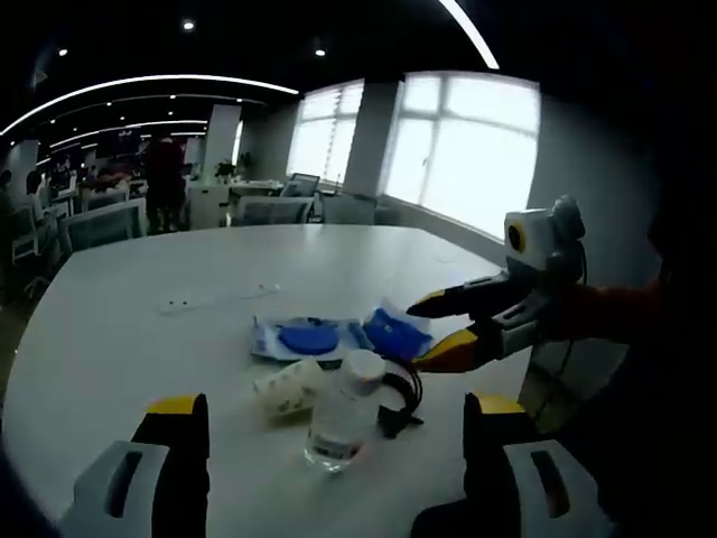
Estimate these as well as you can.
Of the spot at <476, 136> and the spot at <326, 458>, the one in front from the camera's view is the spot at <326, 458>.
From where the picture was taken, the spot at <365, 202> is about 5.7 ft away.
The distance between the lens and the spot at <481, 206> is 6.7 ft.
